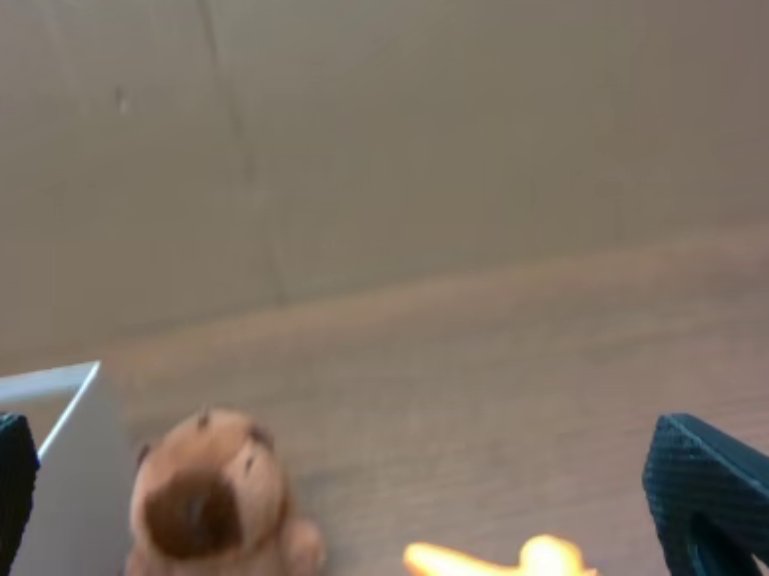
Quick check: fingertips to the brown plush animal, along the approach axis, how far? Use a full sentence.
The approach-axis offset between the TCP and the brown plush animal is 121 millimeters.
you need to point at the brown plush animal - up or down in your camera picture? Use a full sentence.
As shown by the wrist cam, the gripper reaches the brown plush animal in aim by moving down.
The brown plush animal - right of the hand or not?
Nope.
